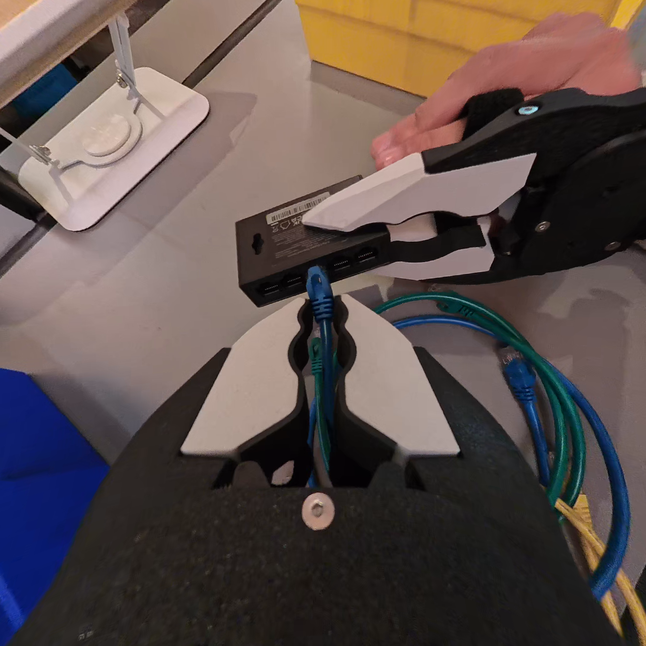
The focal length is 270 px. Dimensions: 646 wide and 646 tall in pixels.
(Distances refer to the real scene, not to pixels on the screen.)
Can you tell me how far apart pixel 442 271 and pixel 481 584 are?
5.84 inches

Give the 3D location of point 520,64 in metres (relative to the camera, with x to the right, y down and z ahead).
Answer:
(0.081, -0.106, 0.112)

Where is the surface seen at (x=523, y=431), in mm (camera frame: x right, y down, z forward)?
(138, 75, 187)

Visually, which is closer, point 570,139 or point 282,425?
point 282,425

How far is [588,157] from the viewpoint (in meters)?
0.102

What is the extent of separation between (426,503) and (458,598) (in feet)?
0.041

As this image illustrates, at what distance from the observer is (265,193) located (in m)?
0.282

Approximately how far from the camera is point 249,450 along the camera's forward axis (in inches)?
2.48

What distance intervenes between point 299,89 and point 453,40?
0.555 feet

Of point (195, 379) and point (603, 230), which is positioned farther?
point (603, 230)

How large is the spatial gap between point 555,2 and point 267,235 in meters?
0.244

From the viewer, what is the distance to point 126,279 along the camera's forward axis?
27.6 cm

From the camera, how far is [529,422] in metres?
0.186

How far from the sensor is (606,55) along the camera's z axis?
10.9 cm

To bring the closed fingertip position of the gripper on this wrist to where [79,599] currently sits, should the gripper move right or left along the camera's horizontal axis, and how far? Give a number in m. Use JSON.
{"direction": "left", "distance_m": 0.035}

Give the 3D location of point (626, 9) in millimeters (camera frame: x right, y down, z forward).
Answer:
(241, -248, 215)

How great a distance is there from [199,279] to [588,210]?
278 millimetres

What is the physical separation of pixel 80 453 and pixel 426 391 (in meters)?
0.270

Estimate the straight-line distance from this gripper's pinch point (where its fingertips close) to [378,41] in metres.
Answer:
0.297

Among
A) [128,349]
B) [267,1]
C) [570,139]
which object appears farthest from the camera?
[267,1]

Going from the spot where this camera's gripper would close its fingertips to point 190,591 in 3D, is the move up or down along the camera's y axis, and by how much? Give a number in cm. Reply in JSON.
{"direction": "down", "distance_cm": 5.0}

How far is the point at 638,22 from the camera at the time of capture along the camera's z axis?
271 mm

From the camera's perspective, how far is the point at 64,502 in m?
0.165

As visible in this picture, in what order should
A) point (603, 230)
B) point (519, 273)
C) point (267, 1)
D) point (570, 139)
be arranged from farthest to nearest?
point (267, 1)
point (519, 273)
point (603, 230)
point (570, 139)

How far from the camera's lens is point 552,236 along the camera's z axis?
13.2 cm

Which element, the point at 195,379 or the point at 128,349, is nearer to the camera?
the point at 195,379

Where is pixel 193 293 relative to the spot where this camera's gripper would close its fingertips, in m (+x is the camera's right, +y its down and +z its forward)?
(-0.123, -0.018, 0.117)
